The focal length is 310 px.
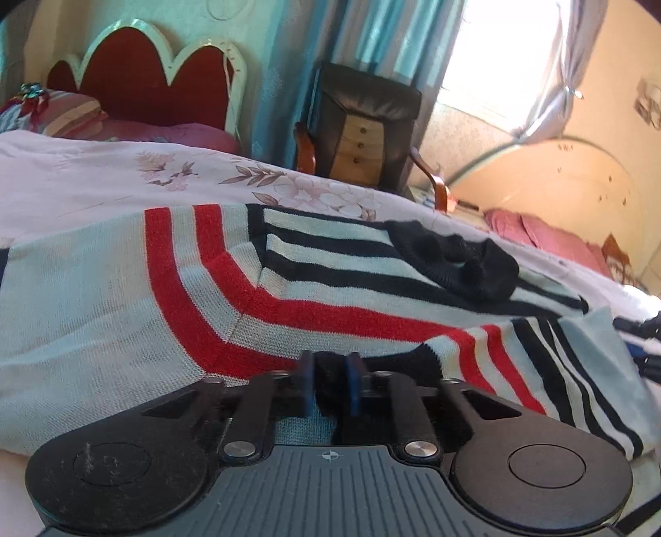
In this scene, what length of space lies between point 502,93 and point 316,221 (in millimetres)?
1575

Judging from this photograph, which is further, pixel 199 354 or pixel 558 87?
pixel 558 87

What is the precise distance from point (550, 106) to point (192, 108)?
5.846 ft

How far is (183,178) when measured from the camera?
250 mm

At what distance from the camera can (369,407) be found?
3.74 inches

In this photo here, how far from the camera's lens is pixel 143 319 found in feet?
0.444

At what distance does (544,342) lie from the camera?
19.9cm

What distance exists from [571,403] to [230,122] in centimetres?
152.8

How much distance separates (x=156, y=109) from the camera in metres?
1.159

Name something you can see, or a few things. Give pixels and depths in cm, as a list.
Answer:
- dark armchair (364, 128): 109.5 cm
- small knit sweater (103, 298): 13.4 cm
- red scalloped headboard (141, 83): 105.6 cm
- black cuff (397, 359): 15.4 cm

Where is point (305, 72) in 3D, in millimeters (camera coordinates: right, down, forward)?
(-107, -894, 1073)

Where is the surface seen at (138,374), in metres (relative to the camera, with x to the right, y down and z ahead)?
(-0.084, 0.038, 0.113)

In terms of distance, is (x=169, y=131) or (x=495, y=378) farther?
(x=169, y=131)

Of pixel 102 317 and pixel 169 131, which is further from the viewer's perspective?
pixel 169 131

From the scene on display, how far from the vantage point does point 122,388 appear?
0.104 metres

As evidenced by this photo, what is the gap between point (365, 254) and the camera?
0.751ft

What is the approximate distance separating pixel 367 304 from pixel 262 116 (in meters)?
1.306

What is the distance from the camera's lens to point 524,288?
26.5cm
